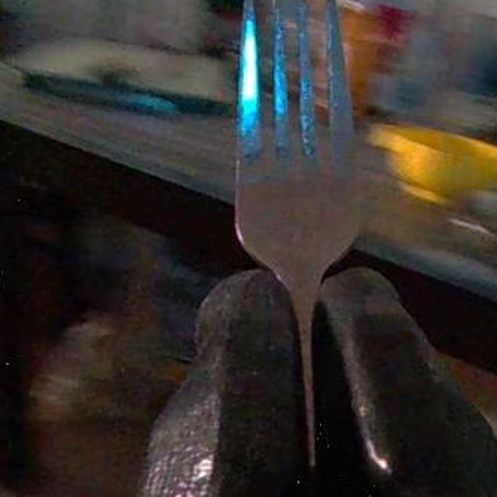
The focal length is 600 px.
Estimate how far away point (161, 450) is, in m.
0.063
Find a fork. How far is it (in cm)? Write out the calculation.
Location: (295, 200)
Opposite edges: (238, 235), (356, 235)
Span in pixels = 356 - 238 = 118 px
Physical span ≈ 2.1 cm
Depth = focal length * physical span / span in pixels = 600 * 2.1 / 118 = 10.7 cm
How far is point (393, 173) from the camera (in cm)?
65.4
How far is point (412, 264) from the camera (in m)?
0.476
